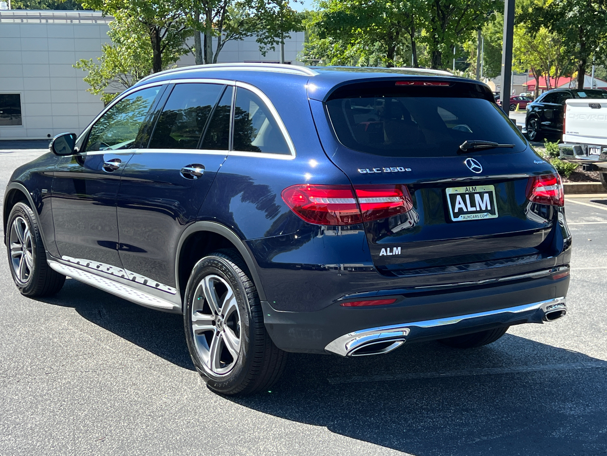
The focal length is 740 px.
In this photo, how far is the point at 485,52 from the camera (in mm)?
77399

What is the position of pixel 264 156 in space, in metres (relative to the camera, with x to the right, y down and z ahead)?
(-0.21, -0.38, 3.95)

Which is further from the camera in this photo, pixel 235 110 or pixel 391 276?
pixel 235 110

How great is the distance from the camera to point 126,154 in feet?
16.4

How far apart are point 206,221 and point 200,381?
1024 mm

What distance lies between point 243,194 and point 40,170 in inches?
108

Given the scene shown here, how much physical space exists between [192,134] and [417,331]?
1.88 m

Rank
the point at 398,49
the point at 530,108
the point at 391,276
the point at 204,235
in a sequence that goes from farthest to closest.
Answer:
the point at 398,49, the point at 530,108, the point at 204,235, the point at 391,276

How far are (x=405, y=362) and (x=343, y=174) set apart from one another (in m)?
1.74

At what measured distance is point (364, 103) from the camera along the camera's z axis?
12.8 ft

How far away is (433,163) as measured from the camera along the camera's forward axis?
3763 millimetres

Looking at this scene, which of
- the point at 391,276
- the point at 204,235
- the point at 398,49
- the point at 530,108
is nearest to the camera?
the point at 391,276

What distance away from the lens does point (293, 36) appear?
1845 inches

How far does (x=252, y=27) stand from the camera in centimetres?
3312

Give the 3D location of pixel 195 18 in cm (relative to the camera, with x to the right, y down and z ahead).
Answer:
(-469, -906, 3185)

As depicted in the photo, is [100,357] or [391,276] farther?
[100,357]

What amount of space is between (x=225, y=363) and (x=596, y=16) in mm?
25176

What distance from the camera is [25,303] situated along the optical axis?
614 cm

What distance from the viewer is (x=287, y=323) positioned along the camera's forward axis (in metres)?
3.72

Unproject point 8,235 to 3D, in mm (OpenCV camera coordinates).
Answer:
(-2633, 65, 6568)

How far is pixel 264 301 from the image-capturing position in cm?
380

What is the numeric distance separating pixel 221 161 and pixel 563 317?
3.17m

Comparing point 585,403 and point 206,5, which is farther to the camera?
point 206,5
